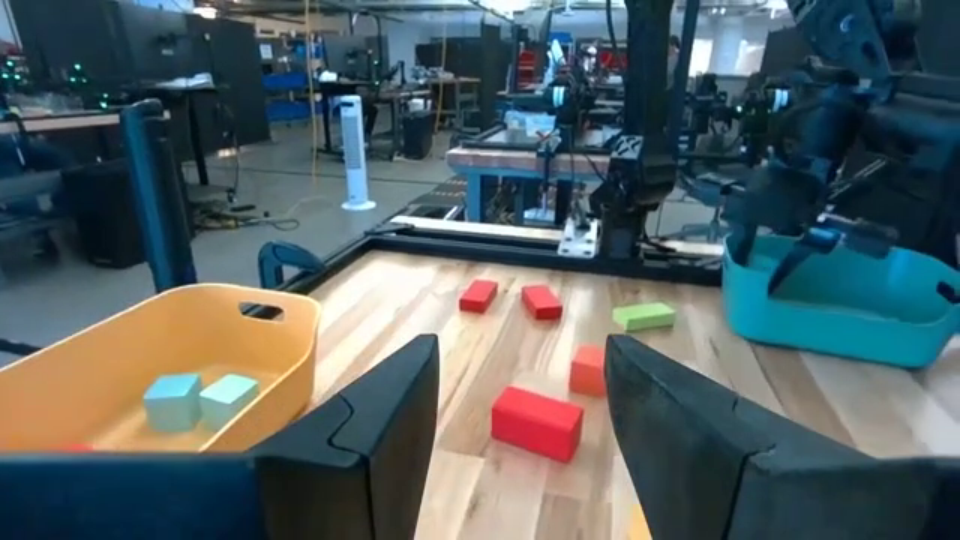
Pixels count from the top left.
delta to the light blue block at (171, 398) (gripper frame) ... left by 0.235 meters / down by 0.147 meters / forward by 0.198 meters
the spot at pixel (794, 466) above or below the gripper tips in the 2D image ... below
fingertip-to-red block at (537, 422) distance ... 0.245 meters
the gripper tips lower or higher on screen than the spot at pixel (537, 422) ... higher
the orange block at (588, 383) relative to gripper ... right by 0.077 meters / down by 0.170 meters / forward by 0.256 meters
